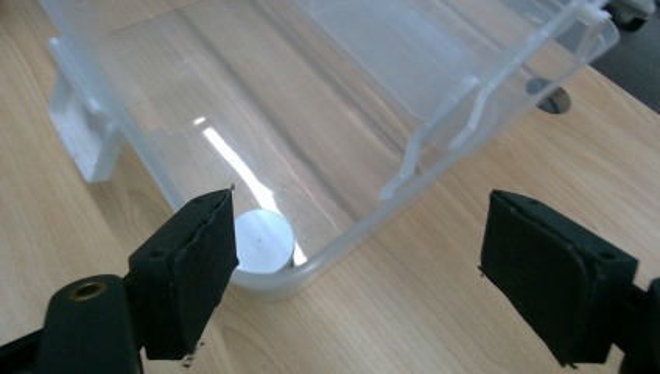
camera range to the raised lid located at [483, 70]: 14.3 in
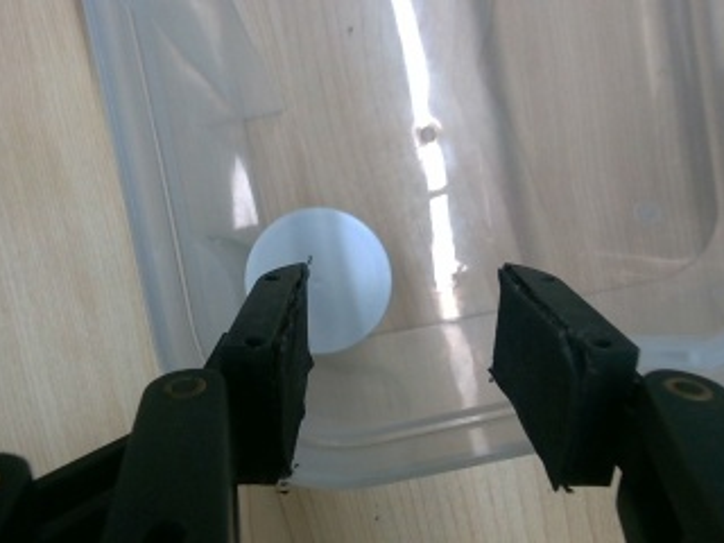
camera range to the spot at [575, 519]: 7.9 in
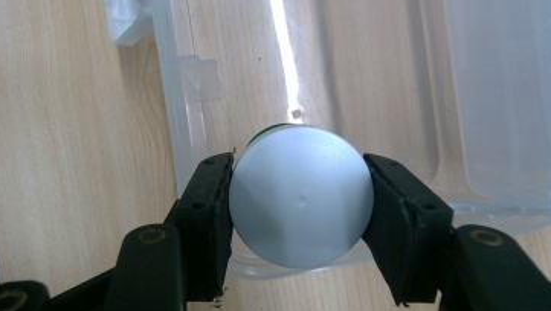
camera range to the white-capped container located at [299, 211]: 3.5 in
